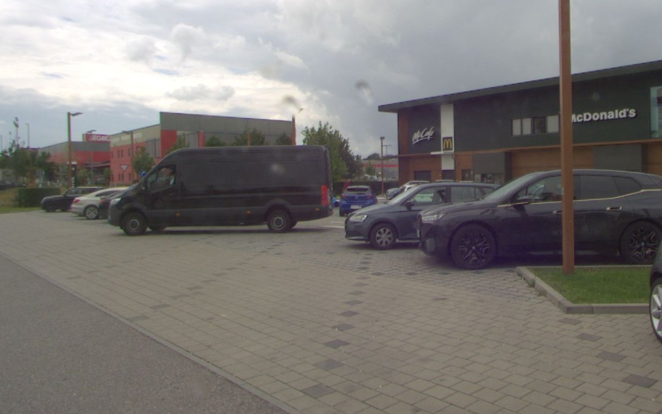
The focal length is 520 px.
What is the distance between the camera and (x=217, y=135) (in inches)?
3189

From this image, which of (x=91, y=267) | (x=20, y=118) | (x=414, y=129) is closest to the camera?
(x=91, y=267)

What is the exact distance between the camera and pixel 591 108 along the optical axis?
128 ft

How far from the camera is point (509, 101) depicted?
45.0 metres

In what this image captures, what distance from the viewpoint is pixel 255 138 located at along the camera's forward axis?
50701 millimetres

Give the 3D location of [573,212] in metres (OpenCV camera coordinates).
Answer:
(3.58, 0.08, 7.39)

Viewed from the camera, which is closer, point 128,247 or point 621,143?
point 128,247

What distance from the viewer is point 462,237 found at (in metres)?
8.89

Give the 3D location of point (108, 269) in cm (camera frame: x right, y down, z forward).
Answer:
(-397, 107, 1017)

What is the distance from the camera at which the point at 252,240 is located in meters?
14.3

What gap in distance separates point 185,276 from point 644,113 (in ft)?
124

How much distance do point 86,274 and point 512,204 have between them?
7426mm

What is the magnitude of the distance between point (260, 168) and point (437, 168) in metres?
38.2

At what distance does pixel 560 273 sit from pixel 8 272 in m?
9.32

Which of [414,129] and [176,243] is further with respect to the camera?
[414,129]

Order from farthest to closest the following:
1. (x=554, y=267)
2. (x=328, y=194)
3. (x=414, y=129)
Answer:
(x=414, y=129), (x=328, y=194), (x=554, y=267)

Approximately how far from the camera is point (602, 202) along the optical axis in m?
8.75

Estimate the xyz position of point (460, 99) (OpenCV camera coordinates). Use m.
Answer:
(12.06, -9.68, 47.56)

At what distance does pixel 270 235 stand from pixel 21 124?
32.6 meters

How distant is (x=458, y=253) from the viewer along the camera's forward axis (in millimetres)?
8831

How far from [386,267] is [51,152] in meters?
86.1

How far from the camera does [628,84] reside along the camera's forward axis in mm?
36584

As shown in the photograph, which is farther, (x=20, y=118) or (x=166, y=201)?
(x=20, y=118)
